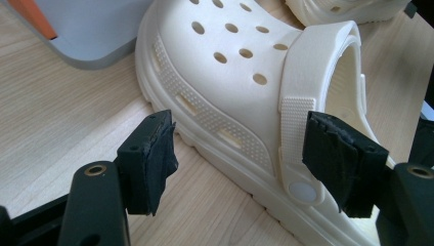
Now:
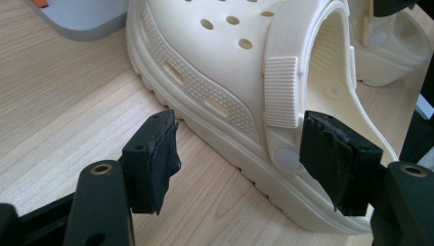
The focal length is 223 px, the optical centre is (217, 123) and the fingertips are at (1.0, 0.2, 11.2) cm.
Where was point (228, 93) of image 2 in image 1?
[243, 126]
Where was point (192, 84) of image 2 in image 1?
[206, 116]
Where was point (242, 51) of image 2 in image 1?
[257, 87]
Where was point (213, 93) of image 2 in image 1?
[227, 126]
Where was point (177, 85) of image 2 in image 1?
[189, 116]
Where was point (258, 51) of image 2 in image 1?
[273, 87]
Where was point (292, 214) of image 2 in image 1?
[303, 238]
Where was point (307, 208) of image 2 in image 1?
[320, 236]
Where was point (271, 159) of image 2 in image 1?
[285, 190]
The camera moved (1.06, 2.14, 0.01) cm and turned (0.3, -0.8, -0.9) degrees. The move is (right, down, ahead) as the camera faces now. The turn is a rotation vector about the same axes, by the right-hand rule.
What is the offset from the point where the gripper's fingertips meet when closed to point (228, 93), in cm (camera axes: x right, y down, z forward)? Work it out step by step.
Match in image 1: (243, 126)
Lens distortion: small
Corrected for the turn = (243, 126) rotated by (-0.3, 0.8, 0.9) degrees = (246, 128)
Parallax in y = 128 - 93 = 35 px
Pixels from centre = 128 - 123 = 5 px
Depth = (focal length * move down - pixels from centre * move ahead) / parallax = (223 * 2.14 - 5 * 0.01) / 35 = (477.22 - 0.05) / 35 = 477.17 / 35 = 13.6 cm
Right of the camera = (x - centre x) * depth / focal length = (228 - 217) * 13.6 / 223 = 0.7 cm
Down from the camera = (y - centre y) * depth / focal length = (93 - 123) * 13.6 / 223 = -1.8 cm
From the fingertips = (right, down, depth) - fingertips = (0.7, -1.8, 13.6) - (1.0, 0.2, 11.2) = (-0.3, -2.0, 2.4) cm
Between the fingers? no
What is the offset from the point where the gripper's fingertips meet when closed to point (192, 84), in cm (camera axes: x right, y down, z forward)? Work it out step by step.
Match in image 1: (206, 116)
Lens distortion: small
Corrected for the turn = (206, 116) rotated by (-0.3, 0.8, 0.9) degrees = (209, 117)
Parallax in y = 117 - 84 = 33 px
Pixels from centre = 117 - 123 = -6 px
Depth = (focal length * move down - pixels from centre * move ahead) / parallax = (223 * 2.14 - (-6) * 0.01) / 33 = (477.22 - (-0.06)) / 33 = 477.28 / 33 = 14.5 cm
Right of the camera = (x - centre x) * depth / focal length = (192 - 217) * 14.5 / 223 = -1.6 cm
Down from the camera = (y - centre y) * depth / focal length = (84 - 123) * 14.5 / 223 = -2.5 cm
From the fingertips = (right, down, depth) - fingertips = (-1.6, -2.5, 14.5) - (1.0, 0.2, 11.2) = (-2.6, -2.7, 3.3) cm
Between the fingers? no
